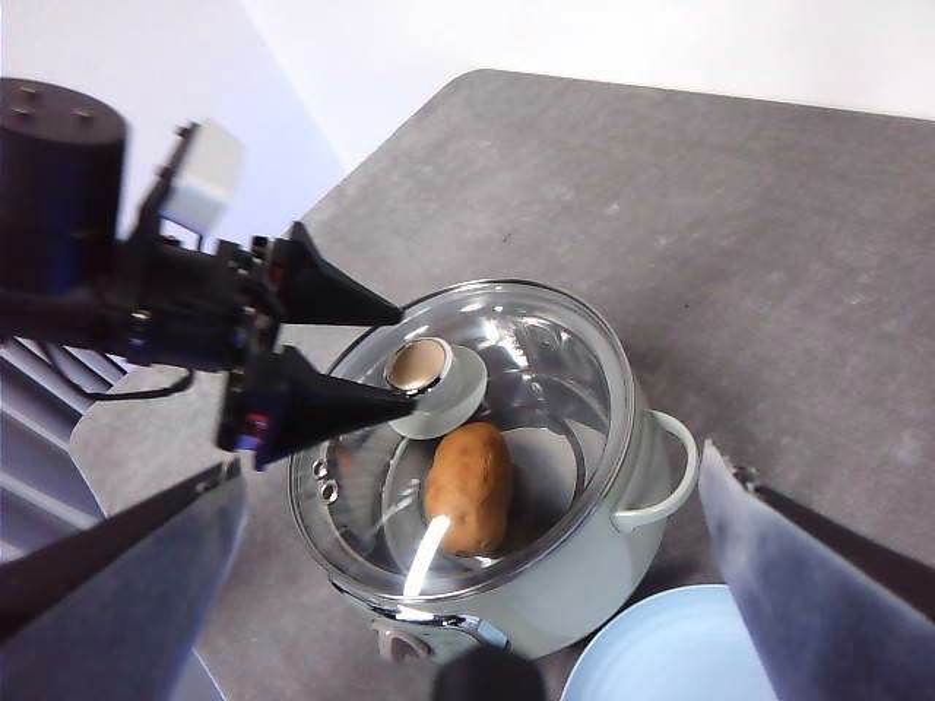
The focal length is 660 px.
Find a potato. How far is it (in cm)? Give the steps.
Location: (468, 489)
Endpoints: (424, 489), (513, 489)
Apparent size = 513 − 424 = 89 px
Real size ≈ 6.1 cm
Depth = focal length × real size ÷ apparent size = 660 × 6.1 ÷ 89 = 45.2 cm
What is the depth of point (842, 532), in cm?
10.1
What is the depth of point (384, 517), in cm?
50.9
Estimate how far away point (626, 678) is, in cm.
41.9
